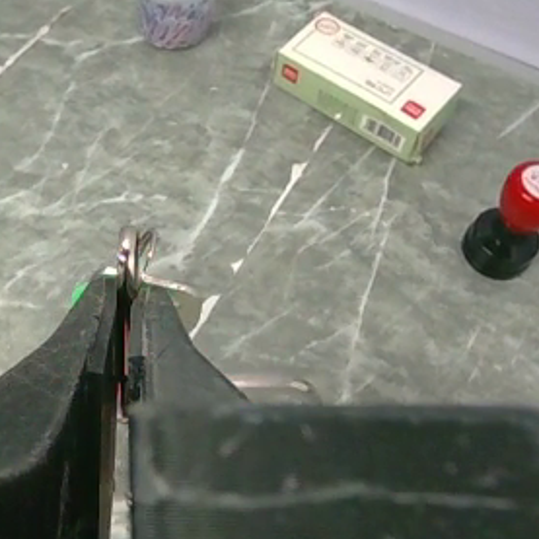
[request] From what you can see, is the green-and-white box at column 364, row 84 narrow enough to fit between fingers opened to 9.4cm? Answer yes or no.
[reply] yes
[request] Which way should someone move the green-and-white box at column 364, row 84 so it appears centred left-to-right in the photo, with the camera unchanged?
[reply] left
